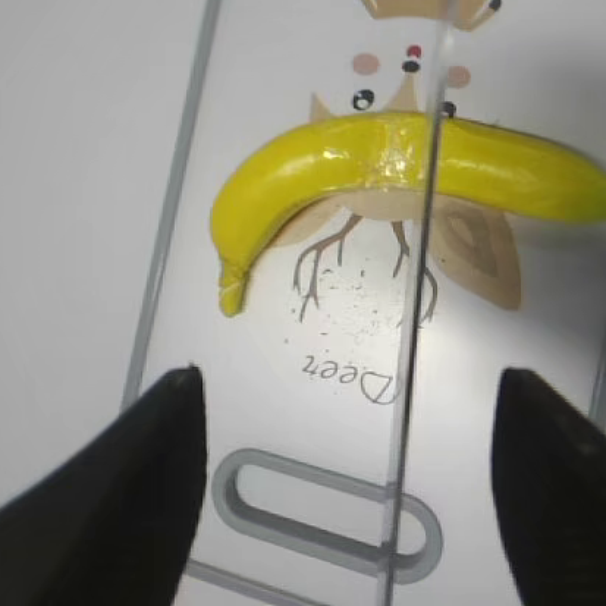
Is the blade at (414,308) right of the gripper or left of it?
right
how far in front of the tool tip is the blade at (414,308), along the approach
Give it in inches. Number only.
7.7
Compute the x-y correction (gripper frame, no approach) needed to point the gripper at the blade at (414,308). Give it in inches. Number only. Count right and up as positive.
[1.3, -3.0]
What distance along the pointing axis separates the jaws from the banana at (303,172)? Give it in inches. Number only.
7.8
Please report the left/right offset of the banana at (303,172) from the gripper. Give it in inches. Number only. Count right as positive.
-0.7
